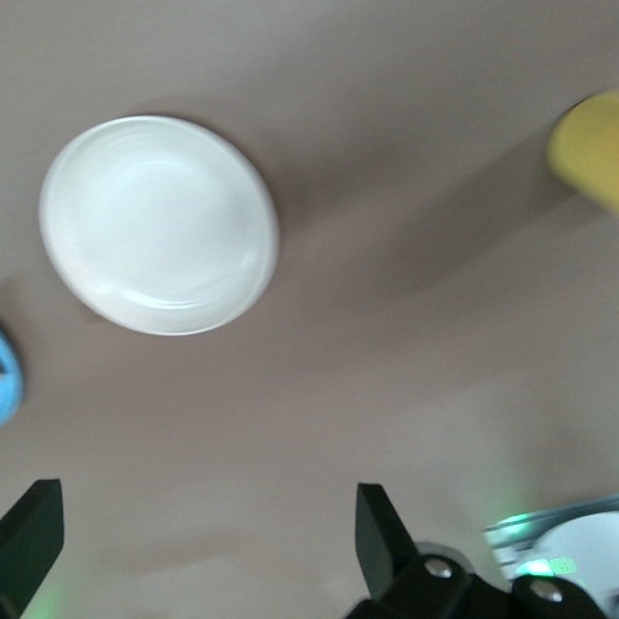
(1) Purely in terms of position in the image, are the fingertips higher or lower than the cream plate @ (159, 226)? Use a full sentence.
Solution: In the image, the fingertips appear lower than the cream plate @ (159, 226).
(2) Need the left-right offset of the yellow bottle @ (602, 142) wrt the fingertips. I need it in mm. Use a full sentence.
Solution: To line the gripper up with the yellow bottle @ (602, 142), it needs to move 241mm to the right.
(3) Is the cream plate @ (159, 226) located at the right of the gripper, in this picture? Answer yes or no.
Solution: no
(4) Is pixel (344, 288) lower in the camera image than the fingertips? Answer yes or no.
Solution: No.
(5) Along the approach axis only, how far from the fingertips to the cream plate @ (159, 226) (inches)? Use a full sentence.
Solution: Along the gripper's pointing direction, the cream plate @ (159, 226) lies ahead of the fingertips by 12in.
